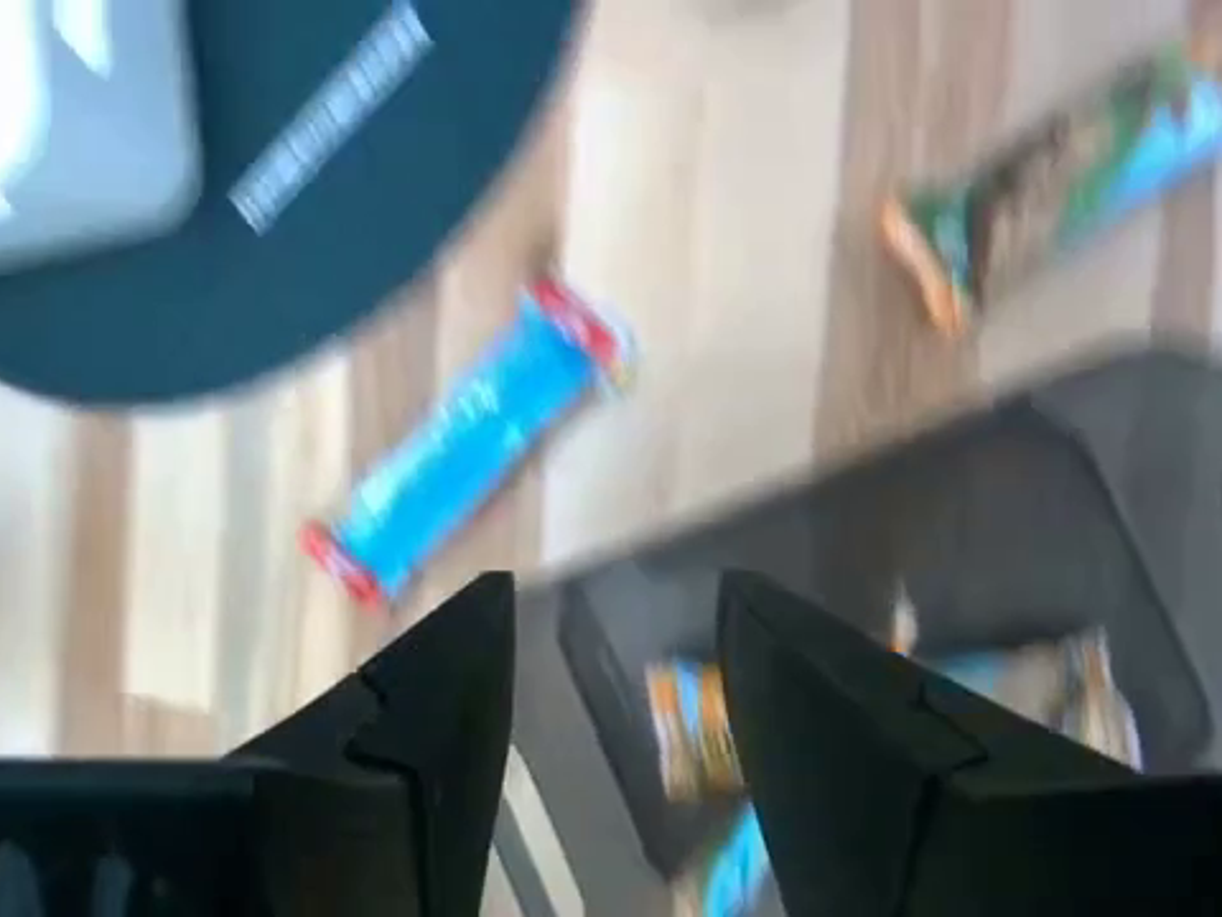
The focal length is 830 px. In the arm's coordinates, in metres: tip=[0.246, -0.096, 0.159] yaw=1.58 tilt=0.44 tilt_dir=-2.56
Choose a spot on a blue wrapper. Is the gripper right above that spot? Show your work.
Blue wrapper: at (428, 485)
Where the gripper would land: (704, 530)
Offset right in the picture ≈ -0.091 m
Offset up in the picture ≈ 0.016 m
Picture right, in the arm's axes = (cos(yaw), sin(yaw)) = (cos(1.58), sin(1.58)) = (-0.009, 1.000)
Picture up, in the arm's axes = (-sin(yaw), cos(yaw)) = (-1.000, -0.009)
Move = offset right × picture right + offset up × picture up = -0.091 × (-0.009, 1.000) + 0.016 × (-1.000, -0.009) = (-0.015, -0.091) m
Target = tip + move = (0.246, -0.096) + (-0.015, -0.091) = (0.231, -0.187) m
Distance to move = √((-0.015)² + (-0.091)²) = 0.092 m
Lined up (within 0.02 m)? 0.092 ≥ 0.02, so no
